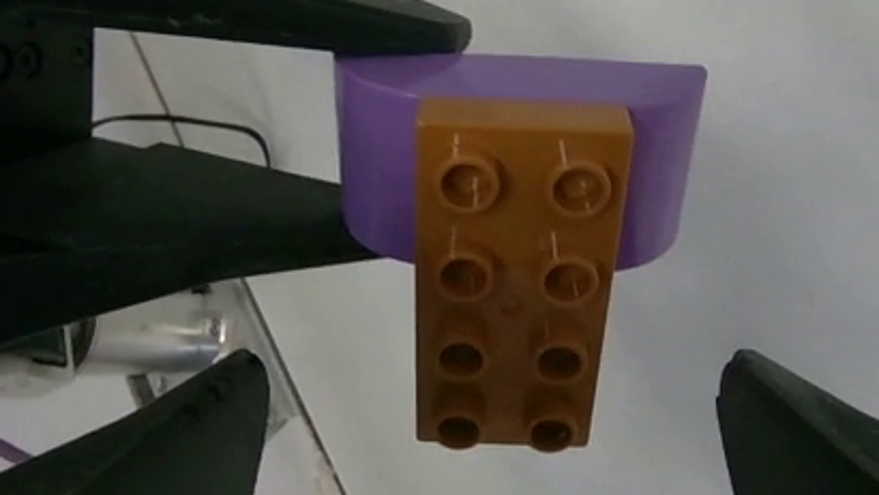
(1) In the camera's view, should the gripper head left or right to get from the purple lego seen at column 380, row 93 to the orange lego seen at column 519, row 178?
Solution: right
(2) Trimming a strip off just one side edge, which side, right or left, would you crop to cut out the purple lego seen at column 380, row 93 but keep the orange lego seen at column 519, row 178?
Solution: left
(3) If the photo were rotated 90 degrees clockwise, which would be further right: the purple lego seen at column 380, row 93 or the orange lego seen at column 519, row 178?
Solution: the purple lego
